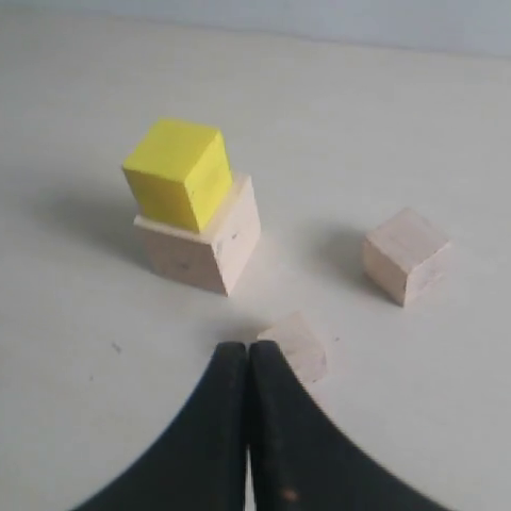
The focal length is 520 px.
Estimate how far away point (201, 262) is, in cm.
46.1
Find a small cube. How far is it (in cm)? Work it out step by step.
Location: (407, 249)
Edges: (376, 283), (432, 227)
Size in pixels = √((432 − 376)² + (283 − 227)²) = 79 px
Physical size ≈ 6.8 cm
Distance = focal length × physical size ÷ size in pixels = 520 × 6.8 ÷ 79 = 44.8 cm
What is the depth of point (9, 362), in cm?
49.3
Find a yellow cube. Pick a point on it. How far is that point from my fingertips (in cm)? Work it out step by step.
Where the fingertips would meet: at (247, 382), depth ≈ 12.0 cm
Yellow cube: at (177, 172), depth ≈ 39.9 cm
Forward = object depth − fingertip depth = 39.9 − 12.0 = 27.9 cm
Right of the fingertips ≈ -5.0 cm
Down from the fingertips ≈ -8.1 cm
Total distance = √(forward² + right² + down²) = √(27.9² + (-5.0)² + (-8.1)²) = 29.5 cm
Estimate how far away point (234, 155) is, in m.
0.608
